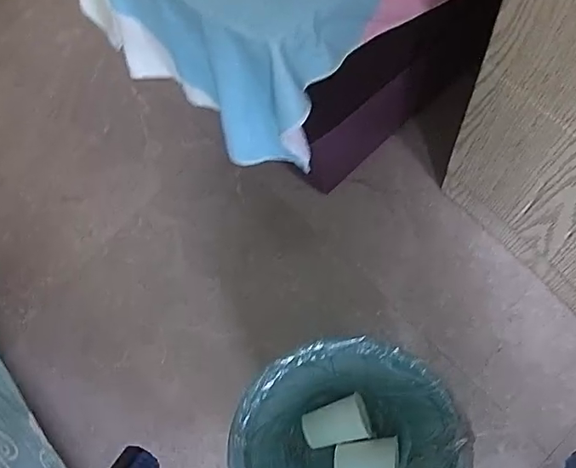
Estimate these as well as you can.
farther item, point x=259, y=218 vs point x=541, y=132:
point x=259, y=218
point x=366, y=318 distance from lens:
795 mm
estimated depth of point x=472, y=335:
764 mm
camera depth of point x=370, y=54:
601 mm
